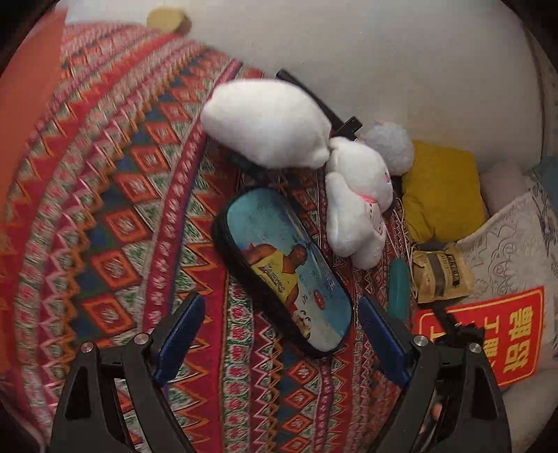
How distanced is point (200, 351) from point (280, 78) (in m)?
0.545

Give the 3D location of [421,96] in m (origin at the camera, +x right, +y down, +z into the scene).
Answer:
(0.423, -0.419, 0.431)

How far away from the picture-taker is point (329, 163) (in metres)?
0.301

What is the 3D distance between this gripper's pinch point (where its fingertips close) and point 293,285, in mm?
97

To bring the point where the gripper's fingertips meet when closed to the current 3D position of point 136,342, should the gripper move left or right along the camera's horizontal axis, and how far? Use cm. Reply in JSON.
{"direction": "left", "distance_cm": 5.7}

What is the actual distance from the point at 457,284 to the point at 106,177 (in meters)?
0.856

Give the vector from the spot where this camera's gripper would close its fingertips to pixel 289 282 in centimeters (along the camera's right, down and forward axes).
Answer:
(1.0, 1.4, 9.3)

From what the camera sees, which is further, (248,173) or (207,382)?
(248,173)

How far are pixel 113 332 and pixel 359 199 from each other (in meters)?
0.324

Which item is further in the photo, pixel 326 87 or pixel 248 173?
pixel 326 87

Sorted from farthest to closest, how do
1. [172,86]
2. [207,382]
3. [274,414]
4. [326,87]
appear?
1. [326,87]
2. [172,86]
3. [274,414]
4. [207,382]

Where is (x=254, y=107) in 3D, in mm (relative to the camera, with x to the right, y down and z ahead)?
(-26, -132, 191)

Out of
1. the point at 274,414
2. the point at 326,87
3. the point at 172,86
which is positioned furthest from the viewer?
the point at 326,87

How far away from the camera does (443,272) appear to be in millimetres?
518

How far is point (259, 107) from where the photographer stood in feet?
0.629

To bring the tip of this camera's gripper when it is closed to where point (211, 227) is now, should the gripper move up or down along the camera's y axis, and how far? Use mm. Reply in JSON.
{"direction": "up", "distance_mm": 44}

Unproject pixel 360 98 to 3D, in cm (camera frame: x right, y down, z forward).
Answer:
(23.1, -39.5, 49.1)

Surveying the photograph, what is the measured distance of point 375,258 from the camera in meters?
0.316

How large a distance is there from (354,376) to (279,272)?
225 mm

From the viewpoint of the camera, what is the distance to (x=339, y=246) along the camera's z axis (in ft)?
0.936

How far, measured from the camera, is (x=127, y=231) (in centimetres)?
15.8

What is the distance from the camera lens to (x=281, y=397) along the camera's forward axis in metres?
0.195

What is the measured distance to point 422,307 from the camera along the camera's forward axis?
516mm

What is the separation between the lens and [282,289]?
8.44 inches

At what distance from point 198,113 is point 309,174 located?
197 millimetres

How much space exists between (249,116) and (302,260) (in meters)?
0.168

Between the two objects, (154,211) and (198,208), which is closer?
(154,211)
